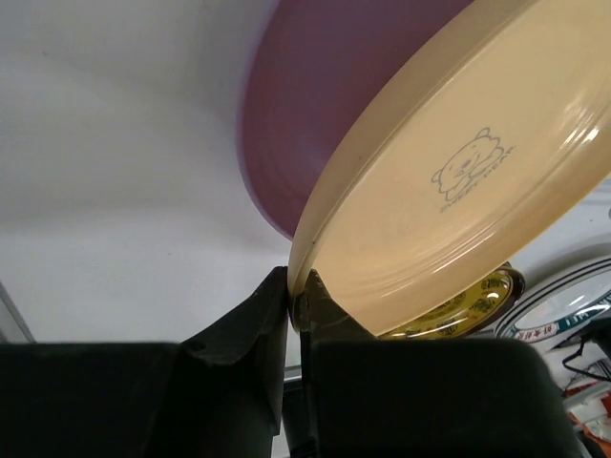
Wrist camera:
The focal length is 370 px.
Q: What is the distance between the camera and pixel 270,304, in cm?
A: 10.2 cm.
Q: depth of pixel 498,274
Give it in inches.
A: 12.3 in.
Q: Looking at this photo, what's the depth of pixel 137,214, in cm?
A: 19.5 cm.
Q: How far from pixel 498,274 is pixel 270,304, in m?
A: 0.272 m.
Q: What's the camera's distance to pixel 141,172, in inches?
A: 6.9 in.
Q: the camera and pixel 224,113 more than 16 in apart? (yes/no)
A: No.
